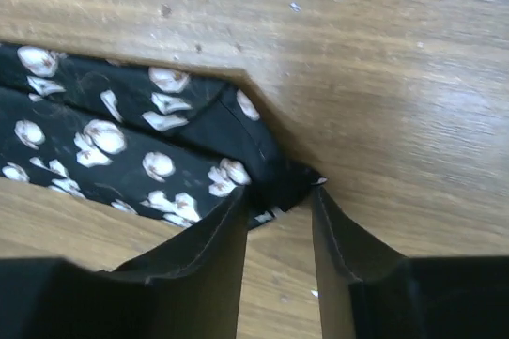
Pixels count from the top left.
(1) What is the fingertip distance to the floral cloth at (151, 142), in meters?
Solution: 0.06 metres
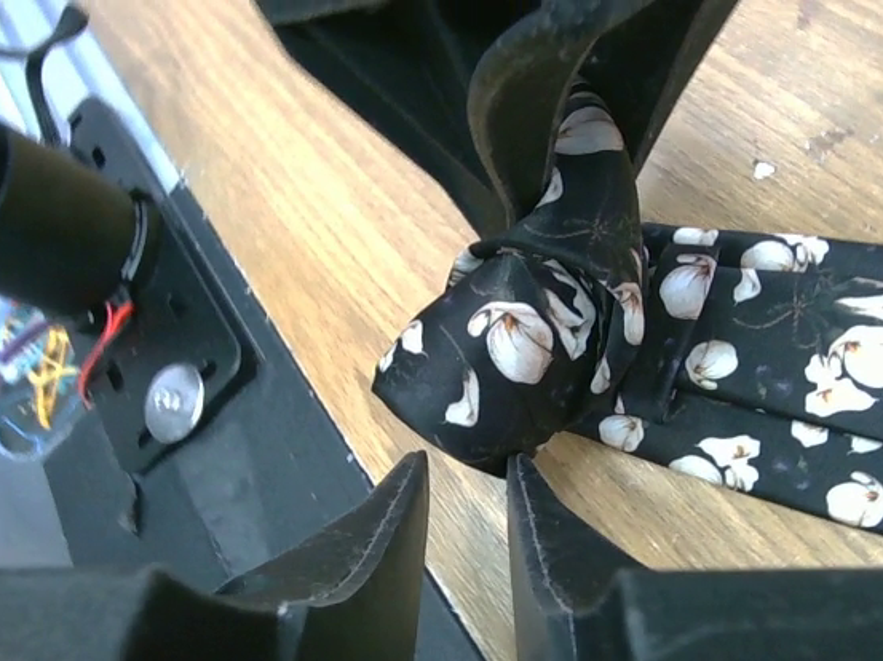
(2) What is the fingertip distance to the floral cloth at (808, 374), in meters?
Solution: 0.09 metres
